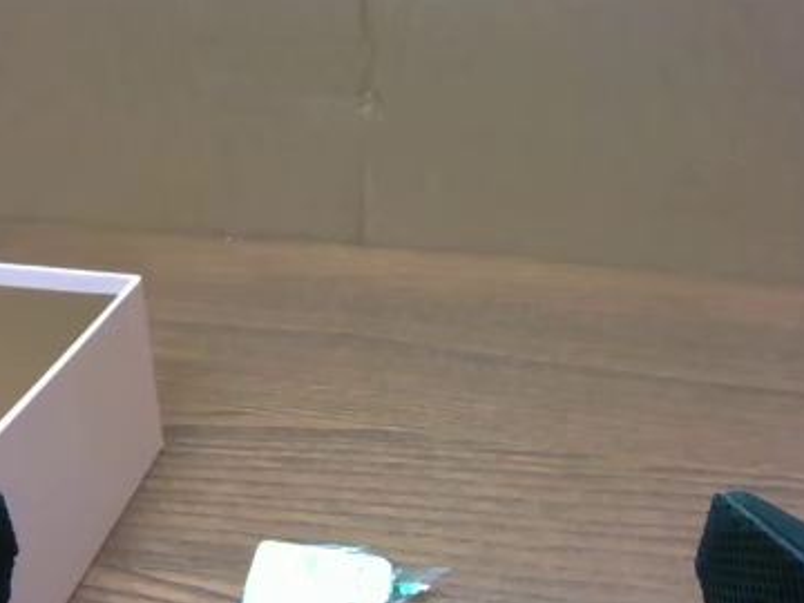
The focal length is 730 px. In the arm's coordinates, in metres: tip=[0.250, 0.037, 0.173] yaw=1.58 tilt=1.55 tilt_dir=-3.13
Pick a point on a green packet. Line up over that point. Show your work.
Green packet: pixel (324, 592)
Going straight down, the gripper lands: below the image
Offset right in the image ~ -0.007 m
Offset up in the image ~ 0.127 m
Image right, in the arm's axes = (cos(yaw), sin(yaw)) = (cos(1.58), sin(1.58)) = (-0.009, 1.000)
Image up, in the arm's axes = (-sin(yaw), cos(yaw)) = (-1.000, -0.009)
Move = offset right * image right + offset up * image up = -0.007 * (-0.009, 1.000) + 0.127 * (-1.000, -0.009) = (-0.127, -0.008) m
Goal = tip + move = (0.250, 0.037) + (-0.127, -0.008) = (0.123, 0.029) m
Distance to move = sqrt((-0.127)**2 + (-0.008)**2) = 0.127 m
Already lined up (within 0.02 m)? 0.127 >= 0.02, so no
